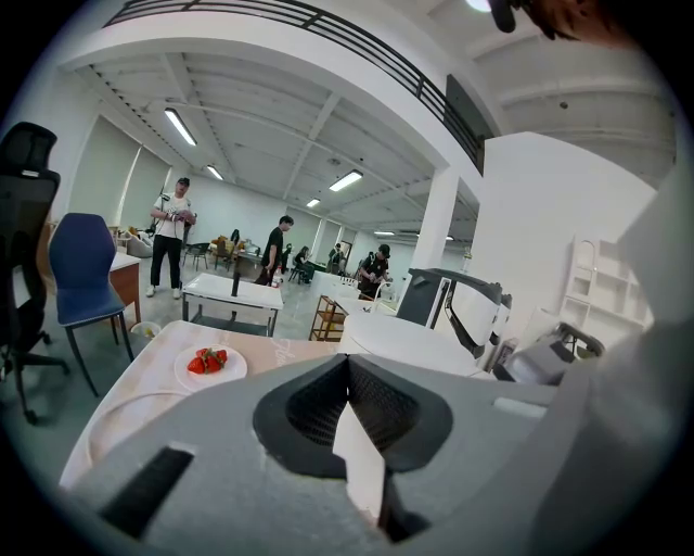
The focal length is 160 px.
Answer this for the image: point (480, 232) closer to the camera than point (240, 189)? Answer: yes
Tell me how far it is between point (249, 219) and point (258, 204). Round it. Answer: That's roughly 0.6 meters.
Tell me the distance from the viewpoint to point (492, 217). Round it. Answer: I'd say 1.9 meters.
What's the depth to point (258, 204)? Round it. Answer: I'd say 4.7 meters.
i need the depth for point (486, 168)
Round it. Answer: Point (486, 168) sits about 1.9 meters away.
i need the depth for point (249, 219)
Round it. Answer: Looks like 4.7 meters.
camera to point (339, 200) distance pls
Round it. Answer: Maybe 4.6 meters.
